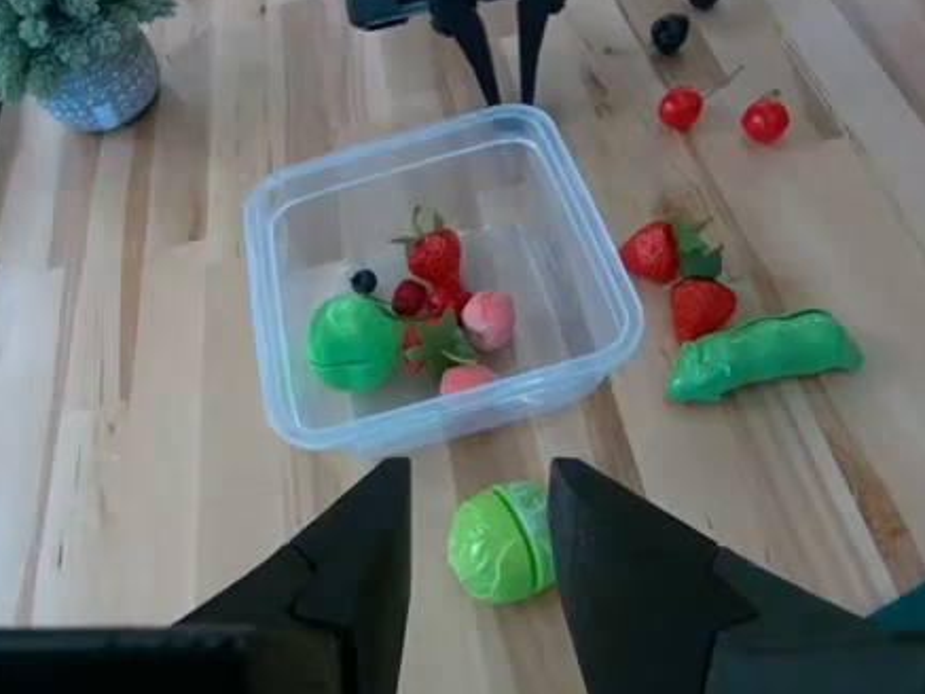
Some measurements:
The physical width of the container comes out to 18 centimetres.
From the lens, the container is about 40 centimetres away.
